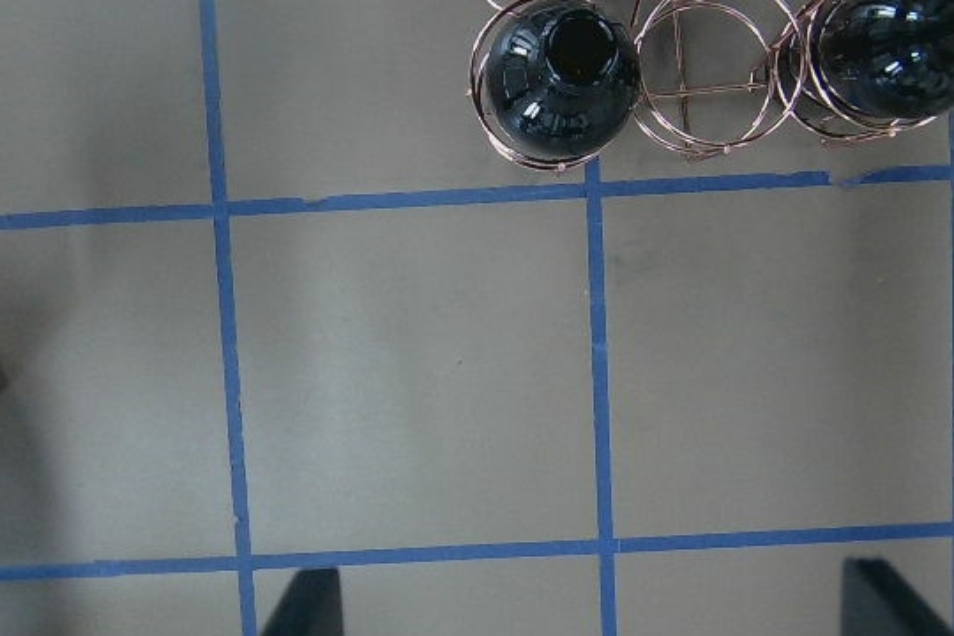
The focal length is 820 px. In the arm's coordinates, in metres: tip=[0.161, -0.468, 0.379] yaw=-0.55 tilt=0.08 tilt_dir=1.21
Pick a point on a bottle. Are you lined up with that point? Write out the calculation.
Bottle: pixel (562, 66)
Going straight down, the gripper lands at: (553, 356)
Error right in the picture ≈ 0.001 m
Error up in the picture ≈ 0.128 m
Picture right, in the arm's axes = (cos(yaw), sin(yaw)) = (cos(-0.55), sin(-0.55)) = (0.853, -0.523)
Picture up, in the arm's axes = (-sin(yaw), cos(yaw)) = (0.523, 0.853)
Move = error right × picture right + error up × picture up = 0.001 × (0.853, -0.523) + 0.128 × (0.523, 0.853) = (0.068, 0.109) m
New position = tip + move = (0.161, -0.468) + (0.068, 0.109) = (0.229, -0.359) m
Distance to move = √(0.068² + 0.109²) = 0.128 m
Lined up (within 0.02 m)? 0.128 ≥ 0.02, so no
